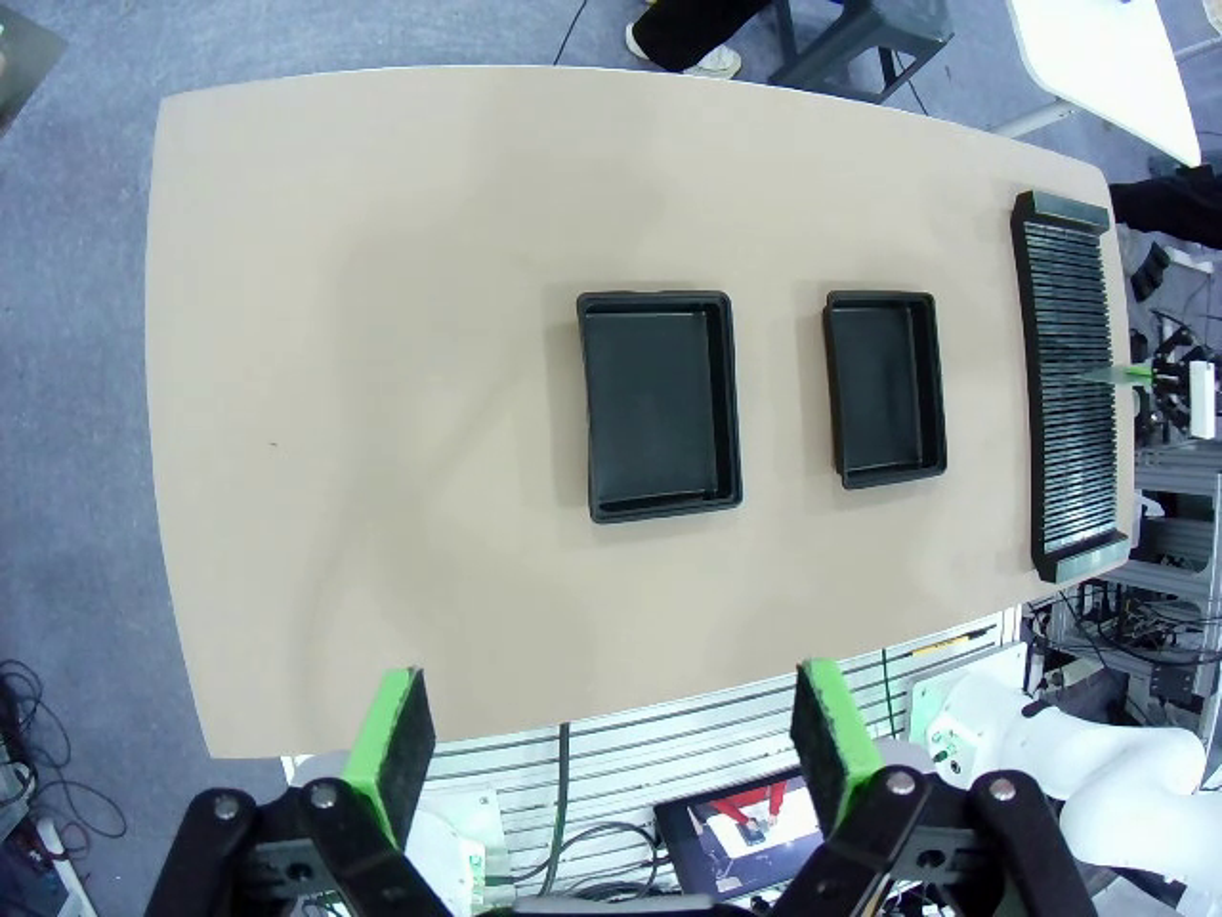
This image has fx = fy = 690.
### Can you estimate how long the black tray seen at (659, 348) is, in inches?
I'd guess 7.4 inches.

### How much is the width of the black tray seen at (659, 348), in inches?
The black tray seen at (659, 348): about 5.0 inches.

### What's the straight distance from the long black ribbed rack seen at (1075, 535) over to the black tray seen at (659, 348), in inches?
That's roughly 24.2 inches.

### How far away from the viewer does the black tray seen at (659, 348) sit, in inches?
The depth is 23.6 inches.

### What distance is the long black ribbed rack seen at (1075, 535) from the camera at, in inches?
I'd say 29.6 inches.

